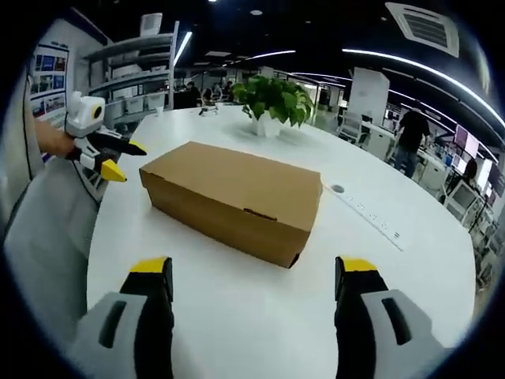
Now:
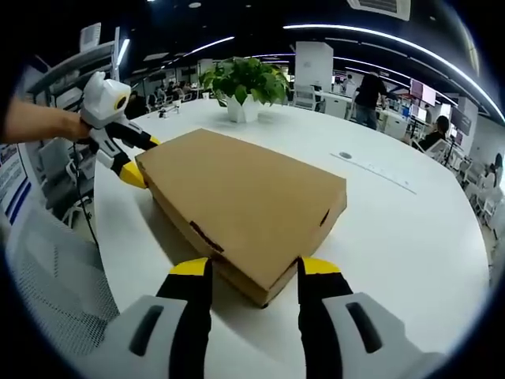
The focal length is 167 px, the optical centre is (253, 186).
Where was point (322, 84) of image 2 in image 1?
[373, 115]
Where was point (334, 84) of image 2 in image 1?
[385, 118]
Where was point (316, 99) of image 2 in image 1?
[362, 130]
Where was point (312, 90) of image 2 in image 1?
[360, 119]
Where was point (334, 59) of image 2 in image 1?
[390, 92]
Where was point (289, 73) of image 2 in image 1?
[344, 98]
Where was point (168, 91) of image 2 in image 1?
[225, 89]
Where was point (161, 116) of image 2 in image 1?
[200, 114]
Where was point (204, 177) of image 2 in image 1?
[160, 171]
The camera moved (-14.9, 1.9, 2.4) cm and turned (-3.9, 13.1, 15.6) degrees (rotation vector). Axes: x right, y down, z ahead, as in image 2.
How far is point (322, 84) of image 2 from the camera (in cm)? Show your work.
Same point in image 1: (373, 115)
Lens distortion: too large to triangulate
Estimated depth ≈ 430.5 cm
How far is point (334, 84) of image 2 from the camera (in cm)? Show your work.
Same point in image 1: (385, 118)
Lens distortion: too large to triangulate
Estimated depth ≈ 426.5 cm
